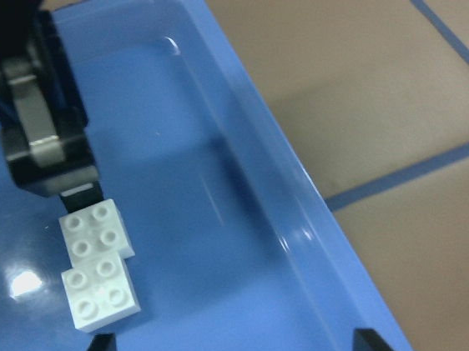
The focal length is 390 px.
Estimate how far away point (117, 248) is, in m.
0.21
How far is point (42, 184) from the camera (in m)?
0.14
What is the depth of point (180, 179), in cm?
25.3
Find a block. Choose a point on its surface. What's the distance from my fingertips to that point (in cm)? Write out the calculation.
Where the fingertips would meet: at (232, 339), depth ≈ 16.0 cm
Block: at (98, 288), depth ≈ 20.6 cm
Forward = object depth - fingertip depth = 20.6 - 16.0 = 4.6 cm
Right of the fingertips ≈ -6.7 cm
Down from the fingertips ≈ -1.1 cm
Total distance = √(forward² + right² + down²) = √(4.6² + (-6.7)² + (-1.1)²) = 8.2 cm
